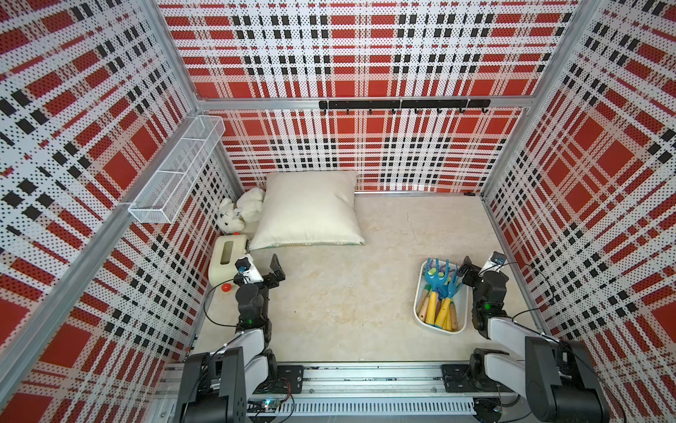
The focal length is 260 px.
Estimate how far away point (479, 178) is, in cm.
121.7
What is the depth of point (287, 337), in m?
0.839
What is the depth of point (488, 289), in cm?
67.6
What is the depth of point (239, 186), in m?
1.238
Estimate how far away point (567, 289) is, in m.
0.810
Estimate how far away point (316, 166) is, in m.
1.185
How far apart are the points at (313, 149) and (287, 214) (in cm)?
30.8
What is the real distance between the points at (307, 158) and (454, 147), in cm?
63.9
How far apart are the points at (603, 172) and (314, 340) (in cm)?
95.3
